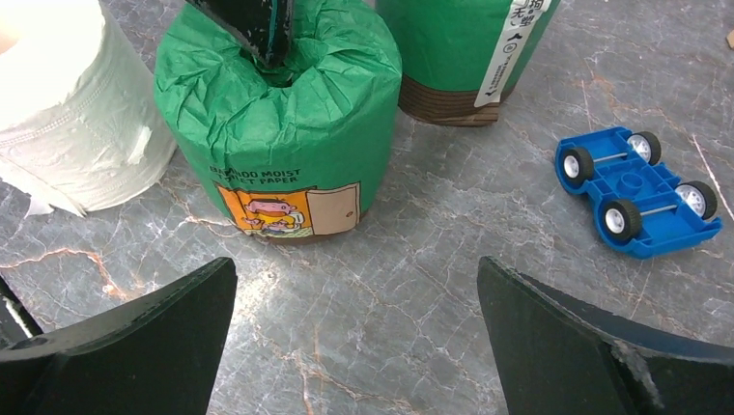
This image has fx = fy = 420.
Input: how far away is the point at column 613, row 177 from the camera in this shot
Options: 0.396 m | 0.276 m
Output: 0.276 m
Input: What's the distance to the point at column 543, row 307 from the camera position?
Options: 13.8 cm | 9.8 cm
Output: 9.8 cm
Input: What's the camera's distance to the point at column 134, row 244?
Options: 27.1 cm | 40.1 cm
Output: 27.1 cm
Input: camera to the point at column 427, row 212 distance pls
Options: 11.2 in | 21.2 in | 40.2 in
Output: 11.2 in
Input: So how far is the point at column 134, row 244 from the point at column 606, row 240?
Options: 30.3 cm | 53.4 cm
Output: 30.3 cm
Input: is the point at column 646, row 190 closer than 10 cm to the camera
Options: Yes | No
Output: No
